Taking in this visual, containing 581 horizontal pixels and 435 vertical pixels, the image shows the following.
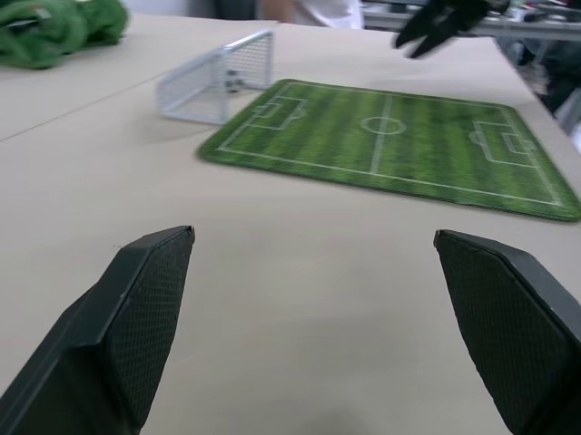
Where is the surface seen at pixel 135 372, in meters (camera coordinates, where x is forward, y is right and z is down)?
(0.064, -0.028, 0.028)

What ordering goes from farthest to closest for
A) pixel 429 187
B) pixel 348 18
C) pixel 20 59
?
pixel 348 18 → pixel 20 59 → pixel 429 187

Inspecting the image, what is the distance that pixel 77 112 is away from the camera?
0.302 m

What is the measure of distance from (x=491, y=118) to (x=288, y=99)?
0.180 meters

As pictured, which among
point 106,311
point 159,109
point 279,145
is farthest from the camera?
point 159,109

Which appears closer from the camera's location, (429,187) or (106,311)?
(106,311)

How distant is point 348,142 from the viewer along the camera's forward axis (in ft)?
0.842

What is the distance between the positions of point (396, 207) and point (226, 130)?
0.145 metres

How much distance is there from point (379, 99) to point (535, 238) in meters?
0.208

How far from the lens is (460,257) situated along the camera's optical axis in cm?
8.9

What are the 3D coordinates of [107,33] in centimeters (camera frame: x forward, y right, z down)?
(48.7, -25.2, -25.7)

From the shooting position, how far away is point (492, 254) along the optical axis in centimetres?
7.6

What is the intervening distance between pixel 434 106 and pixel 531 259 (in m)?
0.290

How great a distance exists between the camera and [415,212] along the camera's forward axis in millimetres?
192

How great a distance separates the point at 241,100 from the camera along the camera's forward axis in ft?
1.077

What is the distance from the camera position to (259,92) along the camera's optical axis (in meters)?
0.345

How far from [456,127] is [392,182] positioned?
117 mm

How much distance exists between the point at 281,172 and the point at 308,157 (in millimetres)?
26

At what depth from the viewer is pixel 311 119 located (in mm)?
294

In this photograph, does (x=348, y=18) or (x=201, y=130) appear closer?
(x=201, y=130)

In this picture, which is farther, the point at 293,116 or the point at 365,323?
the point at 293,116

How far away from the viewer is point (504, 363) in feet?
0.231

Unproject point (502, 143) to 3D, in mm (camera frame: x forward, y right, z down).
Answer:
(263, 157, -56)
